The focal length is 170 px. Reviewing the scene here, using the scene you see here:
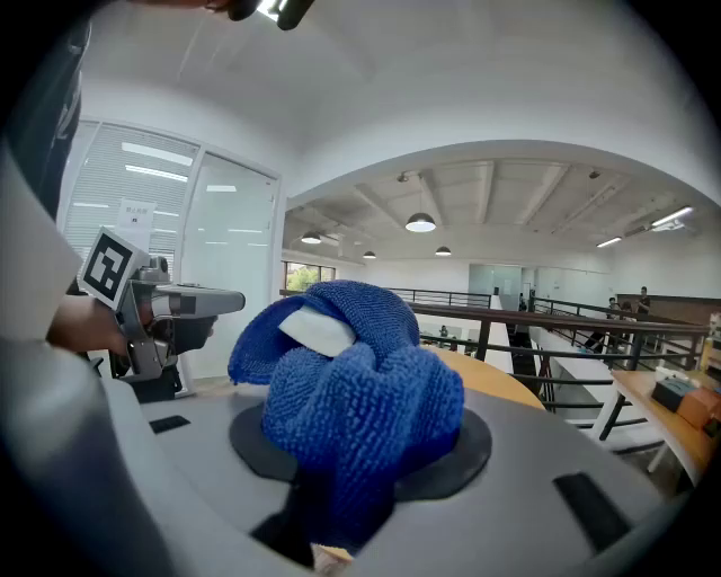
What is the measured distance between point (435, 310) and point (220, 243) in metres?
2.015

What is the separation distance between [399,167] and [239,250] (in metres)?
1.767

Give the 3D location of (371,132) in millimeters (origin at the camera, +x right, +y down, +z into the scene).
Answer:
(89, -1509, 1288)

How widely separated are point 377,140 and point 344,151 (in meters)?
0.396

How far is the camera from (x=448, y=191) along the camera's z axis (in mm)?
3831

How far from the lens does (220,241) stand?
137.6cm

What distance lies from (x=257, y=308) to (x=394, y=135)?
7.251ft

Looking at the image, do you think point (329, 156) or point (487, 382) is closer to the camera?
point (487, 382)

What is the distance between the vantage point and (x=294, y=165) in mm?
1853

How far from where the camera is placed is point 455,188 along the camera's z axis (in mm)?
3678

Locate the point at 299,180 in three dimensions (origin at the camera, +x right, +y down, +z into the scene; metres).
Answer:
(-0.777, -1.351, 1.832)

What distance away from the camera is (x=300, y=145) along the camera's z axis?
184.0cm

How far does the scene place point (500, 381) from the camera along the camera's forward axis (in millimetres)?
534

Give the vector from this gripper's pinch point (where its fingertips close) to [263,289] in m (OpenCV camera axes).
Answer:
(-1.123, -0.062, 1.686)

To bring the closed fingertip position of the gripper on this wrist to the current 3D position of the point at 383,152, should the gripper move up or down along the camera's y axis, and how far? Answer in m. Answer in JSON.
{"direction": "up", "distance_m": 1.228}

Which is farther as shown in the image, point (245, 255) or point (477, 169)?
point (477, 169)

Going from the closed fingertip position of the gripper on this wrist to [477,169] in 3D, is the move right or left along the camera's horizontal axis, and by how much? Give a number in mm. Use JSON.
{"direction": "right", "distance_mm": 2458}

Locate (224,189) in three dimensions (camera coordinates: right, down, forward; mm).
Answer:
(-1391, -1016, 1305)

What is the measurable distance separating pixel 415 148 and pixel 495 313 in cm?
132.7

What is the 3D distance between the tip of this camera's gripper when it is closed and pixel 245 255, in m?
1.993

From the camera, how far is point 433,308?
1101mm

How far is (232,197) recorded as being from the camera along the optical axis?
4.563ft

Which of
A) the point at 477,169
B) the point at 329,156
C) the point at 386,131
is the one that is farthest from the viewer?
the point at 477,169

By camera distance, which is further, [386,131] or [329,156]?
[329,156]

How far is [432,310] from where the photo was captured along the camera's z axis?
43.25 inches

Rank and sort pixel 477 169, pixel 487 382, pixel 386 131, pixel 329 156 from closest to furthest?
pixel 487 382, pixel 386 131, pixel 329 156, pixel 477 169

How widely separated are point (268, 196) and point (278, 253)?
68.5 centimetres
